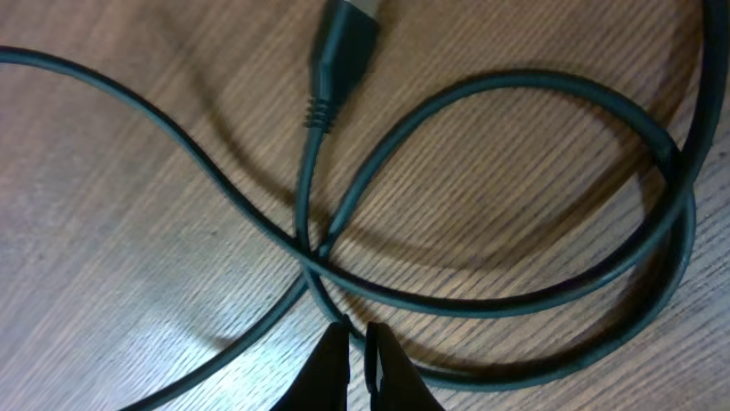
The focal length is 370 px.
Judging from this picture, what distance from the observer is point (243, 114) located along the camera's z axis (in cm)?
15.3

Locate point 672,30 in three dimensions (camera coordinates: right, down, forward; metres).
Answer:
(0.094, -0.052, 0.110)

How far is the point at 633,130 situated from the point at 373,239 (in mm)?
92

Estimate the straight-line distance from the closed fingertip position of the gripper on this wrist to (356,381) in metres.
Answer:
0.063

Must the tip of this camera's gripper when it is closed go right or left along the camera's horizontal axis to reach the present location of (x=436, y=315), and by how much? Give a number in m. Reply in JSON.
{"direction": "right", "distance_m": 0.028}

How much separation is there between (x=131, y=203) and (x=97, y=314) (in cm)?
6.0

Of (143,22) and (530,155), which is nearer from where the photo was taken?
(530,155)

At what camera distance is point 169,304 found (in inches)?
6.63

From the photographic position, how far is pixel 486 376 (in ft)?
0.427

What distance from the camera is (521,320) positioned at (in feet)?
0.415

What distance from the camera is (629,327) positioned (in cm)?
11.5

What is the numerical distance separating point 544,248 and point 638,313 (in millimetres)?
33

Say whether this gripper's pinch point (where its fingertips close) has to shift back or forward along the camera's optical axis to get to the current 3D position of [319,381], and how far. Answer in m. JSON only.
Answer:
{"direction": "back", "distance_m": 0.032}

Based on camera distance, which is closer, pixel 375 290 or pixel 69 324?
pixel 375 290

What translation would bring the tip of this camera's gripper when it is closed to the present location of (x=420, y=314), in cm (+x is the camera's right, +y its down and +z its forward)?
(2.2, 0.6, 4.1)

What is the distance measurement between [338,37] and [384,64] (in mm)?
20

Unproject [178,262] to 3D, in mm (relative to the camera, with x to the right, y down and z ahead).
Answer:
(-82, 26, 166)

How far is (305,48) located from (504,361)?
0.450 ft

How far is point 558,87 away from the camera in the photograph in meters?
0.117

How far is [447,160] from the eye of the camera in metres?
0.131

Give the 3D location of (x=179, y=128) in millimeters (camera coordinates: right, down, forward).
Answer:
(-76, -32, 155)

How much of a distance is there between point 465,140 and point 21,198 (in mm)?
225

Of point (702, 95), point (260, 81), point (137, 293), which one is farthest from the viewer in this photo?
point (137, 293)

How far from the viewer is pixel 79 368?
0.611ft

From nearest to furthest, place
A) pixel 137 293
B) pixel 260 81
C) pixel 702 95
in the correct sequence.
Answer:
pixel 702 95 → pixel 260 81 → pixel 137 293

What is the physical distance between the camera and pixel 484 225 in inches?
5.06

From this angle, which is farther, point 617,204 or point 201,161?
point 201,161
